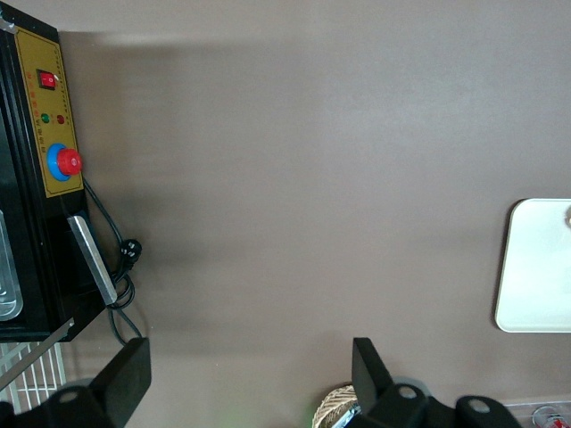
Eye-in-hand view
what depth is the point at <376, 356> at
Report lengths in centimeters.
Around 12.0 cm
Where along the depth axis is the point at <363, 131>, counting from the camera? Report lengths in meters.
Around 0.579 m
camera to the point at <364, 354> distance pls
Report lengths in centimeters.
Around 12.0 cm
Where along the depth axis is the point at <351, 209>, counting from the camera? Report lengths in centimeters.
Around 61.0 cm
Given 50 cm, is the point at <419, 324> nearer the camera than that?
No
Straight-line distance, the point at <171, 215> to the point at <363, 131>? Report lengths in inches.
Around 14.2 in
